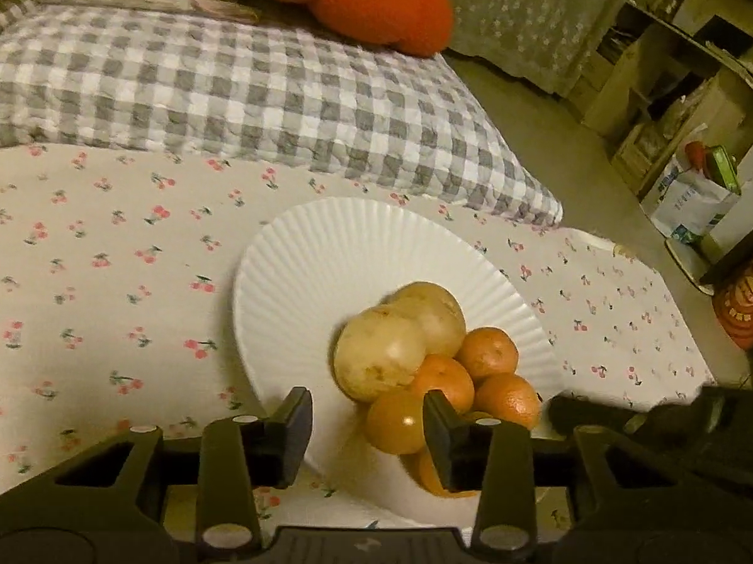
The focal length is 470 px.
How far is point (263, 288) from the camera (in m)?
0.222
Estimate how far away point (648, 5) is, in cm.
172.0
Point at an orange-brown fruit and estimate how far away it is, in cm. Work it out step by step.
Location: (397, 422)
Edges: (393, 390), (395, 455)
Apparent size = sqrt((395 - 393)**2 + (455 - 390)**2) = 65 px
Physical size ~ 3.0 cm
Distance from the camera = focal length * physical size / apparent size = 470 * 3.0 / 65 = 21.7 cm
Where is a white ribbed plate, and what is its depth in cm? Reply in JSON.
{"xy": [318, 265], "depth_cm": 26.5}
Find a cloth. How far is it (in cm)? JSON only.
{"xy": [35, 290], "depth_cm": 22.2}
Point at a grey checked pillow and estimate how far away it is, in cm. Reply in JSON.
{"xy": [205, 102], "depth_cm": 32.1}
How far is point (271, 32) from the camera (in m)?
0.393
